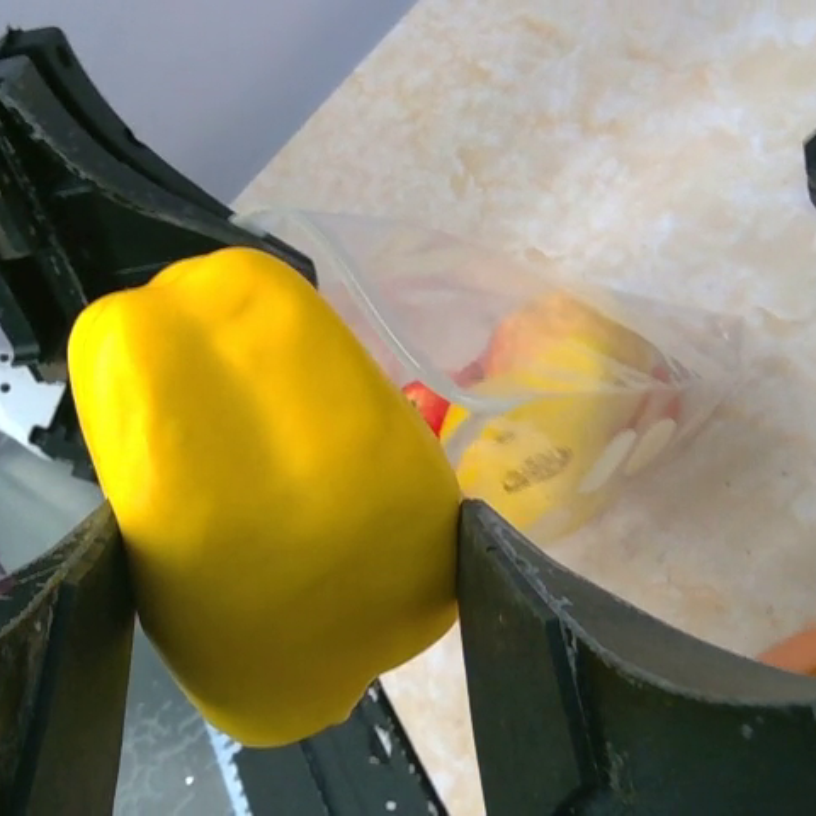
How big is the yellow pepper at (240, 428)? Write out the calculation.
Real span ≈ 8.7 cm
Endpoints: (165, 270), (364, 690)
Span in pixels = √((364 − 165)² + (690 − 270)²) = 465 px
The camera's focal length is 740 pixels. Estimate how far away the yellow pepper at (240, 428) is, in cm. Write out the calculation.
Distance = focal length × real span / span in pixels = 740 × 8.7 / 465 = 13.8 cm
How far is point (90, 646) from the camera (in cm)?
10.3
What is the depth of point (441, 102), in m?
0.606
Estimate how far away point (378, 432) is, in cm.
13.6
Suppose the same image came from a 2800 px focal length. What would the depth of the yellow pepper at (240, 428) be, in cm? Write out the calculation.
Distance = focal length × real span / span in pixels = 2800 × 8.7 / 465 = 52.4 cm
